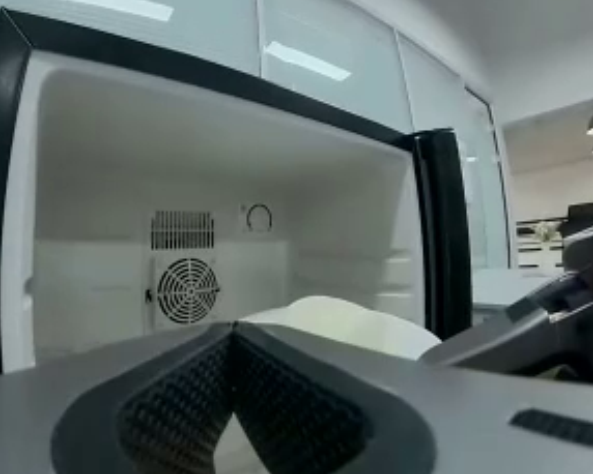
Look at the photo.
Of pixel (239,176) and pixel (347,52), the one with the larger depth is pixel (347,52).
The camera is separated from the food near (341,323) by 19 cm.
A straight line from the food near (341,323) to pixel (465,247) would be 23 cm long.
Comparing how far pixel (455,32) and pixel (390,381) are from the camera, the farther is pixel (455,32).
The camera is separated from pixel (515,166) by 328 cm.
